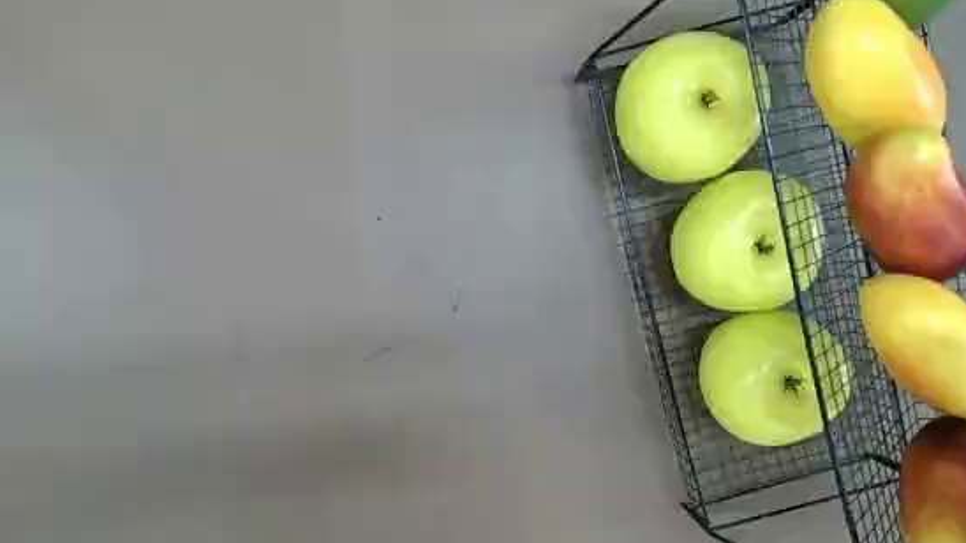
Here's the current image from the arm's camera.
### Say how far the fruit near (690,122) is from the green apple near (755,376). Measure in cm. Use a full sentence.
A straight line from the fruit near (690,122) to the green apple near (755,376) would be 19.7 cm long.

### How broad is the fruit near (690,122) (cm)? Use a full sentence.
Side to side, the width of the fruit near (690,122) is about 10.0 cm.

